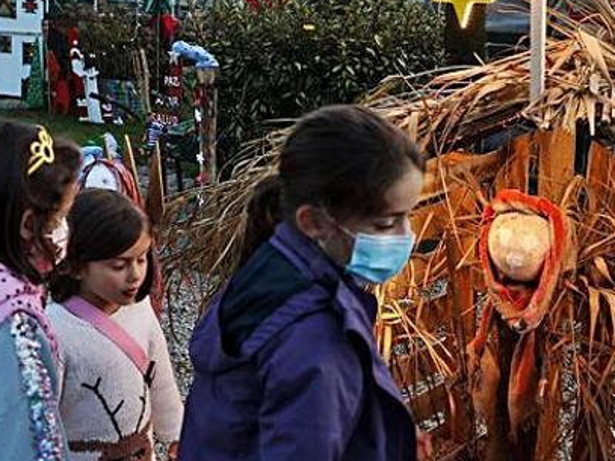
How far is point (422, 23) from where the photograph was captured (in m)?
7.13

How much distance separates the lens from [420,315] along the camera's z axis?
3.39 metres

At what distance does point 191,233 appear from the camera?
3165 mm

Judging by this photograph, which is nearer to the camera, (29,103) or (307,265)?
(307,265)

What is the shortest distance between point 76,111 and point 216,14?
4908mm

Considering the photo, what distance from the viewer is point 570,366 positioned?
3.25m

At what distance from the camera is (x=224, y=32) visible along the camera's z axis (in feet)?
22.9

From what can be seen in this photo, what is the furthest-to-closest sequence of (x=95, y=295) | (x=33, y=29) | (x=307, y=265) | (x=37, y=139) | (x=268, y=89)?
1. (x=33, y=29)
2. (x=268, y=89)
3. (x=95, y=295)
4. (x=37, y=139)
5. (x=307, y=265)

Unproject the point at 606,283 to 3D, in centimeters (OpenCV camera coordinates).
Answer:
(91, 16, 301)

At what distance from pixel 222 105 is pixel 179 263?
3.77 meters

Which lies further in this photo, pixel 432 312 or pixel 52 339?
pixel 432 312

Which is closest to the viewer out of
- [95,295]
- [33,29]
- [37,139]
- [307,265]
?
[307,265]

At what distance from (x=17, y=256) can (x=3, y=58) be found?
35.0 feet

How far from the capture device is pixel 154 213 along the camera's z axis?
3.36 meters

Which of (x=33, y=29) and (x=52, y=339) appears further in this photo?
(x=33, y=29)

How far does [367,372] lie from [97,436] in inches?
39.6

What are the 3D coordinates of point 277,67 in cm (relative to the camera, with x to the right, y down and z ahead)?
(-19, -106, 672)

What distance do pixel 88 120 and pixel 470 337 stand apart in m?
8.59

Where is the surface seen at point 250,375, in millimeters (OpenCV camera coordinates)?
(-95, 242, 1701)

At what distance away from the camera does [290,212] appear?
5.80ft

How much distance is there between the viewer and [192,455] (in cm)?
184

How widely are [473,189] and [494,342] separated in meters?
0.49

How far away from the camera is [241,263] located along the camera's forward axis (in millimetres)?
2047
